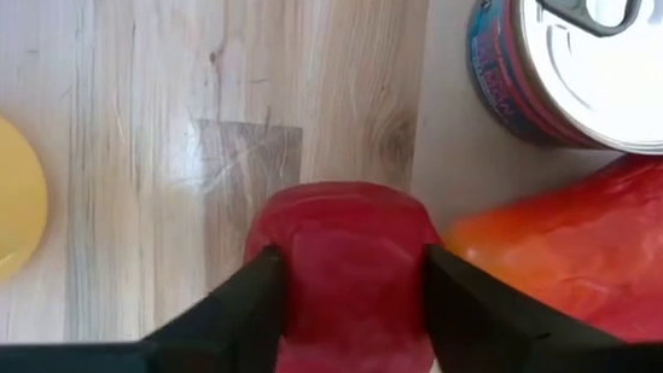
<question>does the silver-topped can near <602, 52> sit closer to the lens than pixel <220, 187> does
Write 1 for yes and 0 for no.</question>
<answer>1</answer>
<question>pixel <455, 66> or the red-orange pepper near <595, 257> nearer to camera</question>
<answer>Of pixel <455, 66> and the red-orange pepper near <595, 257>, the shallower in depth is the red-orange pepper near <595, 257>.</answer>
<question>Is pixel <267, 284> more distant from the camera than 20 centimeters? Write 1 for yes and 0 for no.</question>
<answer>0</answer>
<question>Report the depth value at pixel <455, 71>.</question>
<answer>Measured from the camera, pixel <455, 71> is 15.1 centimeters away.</answer>
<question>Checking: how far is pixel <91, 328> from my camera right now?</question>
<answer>In this image, the depth of pixel <91, 328> is roughly 14.6 centimeters.</answer>
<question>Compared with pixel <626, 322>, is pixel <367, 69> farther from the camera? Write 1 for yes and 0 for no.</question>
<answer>1</answer>
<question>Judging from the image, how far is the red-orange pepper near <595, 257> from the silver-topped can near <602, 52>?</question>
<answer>The distance of the red-orange pepper near <595, 257> from the silver-topped can near <602, 52> is about 5.9 centimeters.</answer>
